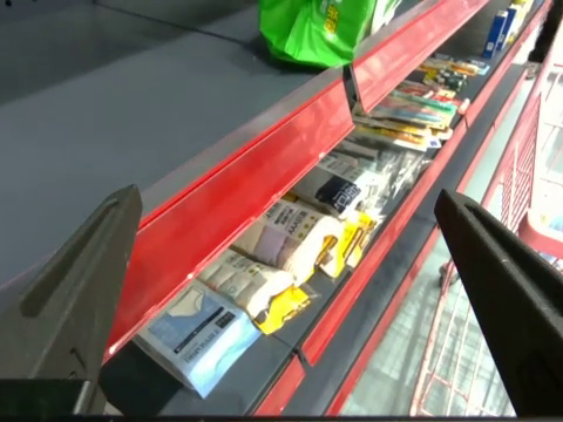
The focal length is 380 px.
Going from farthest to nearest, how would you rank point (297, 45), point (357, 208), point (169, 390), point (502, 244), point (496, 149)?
point (496, 149) > point (357, 208) > point (169, 390) > point (297, 45) > point (502, 244)

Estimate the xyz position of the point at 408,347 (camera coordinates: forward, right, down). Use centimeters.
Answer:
(114.2, 36.7, 39.5)

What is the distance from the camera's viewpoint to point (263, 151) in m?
0.23

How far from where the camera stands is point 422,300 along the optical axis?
1.26m

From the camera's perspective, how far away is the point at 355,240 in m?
0.69

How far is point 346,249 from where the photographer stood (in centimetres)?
68.9

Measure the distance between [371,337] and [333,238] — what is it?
480 millimetres

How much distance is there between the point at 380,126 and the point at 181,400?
30.58 inches

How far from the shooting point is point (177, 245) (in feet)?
0.61

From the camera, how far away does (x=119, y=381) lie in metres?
0.51

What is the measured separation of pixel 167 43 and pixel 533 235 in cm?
45.1

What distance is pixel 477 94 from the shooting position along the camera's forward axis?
3.982ft

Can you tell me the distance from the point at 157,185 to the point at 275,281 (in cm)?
45.5

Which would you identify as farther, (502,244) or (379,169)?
(379,169)

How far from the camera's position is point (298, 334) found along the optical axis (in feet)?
1.98

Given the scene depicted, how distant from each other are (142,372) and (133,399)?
0.04 m

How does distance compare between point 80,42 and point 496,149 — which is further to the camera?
point 496,149

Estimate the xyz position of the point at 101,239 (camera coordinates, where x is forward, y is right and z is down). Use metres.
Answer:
(0.104, -0.049, 0.008)

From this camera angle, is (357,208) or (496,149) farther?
(496,149)

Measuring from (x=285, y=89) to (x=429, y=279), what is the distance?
1207mm

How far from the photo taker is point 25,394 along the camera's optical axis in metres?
0.06

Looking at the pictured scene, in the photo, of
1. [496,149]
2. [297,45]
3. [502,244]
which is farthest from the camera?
[496,149]

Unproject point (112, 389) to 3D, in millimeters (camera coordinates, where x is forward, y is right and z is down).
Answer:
(501, -223, 236)
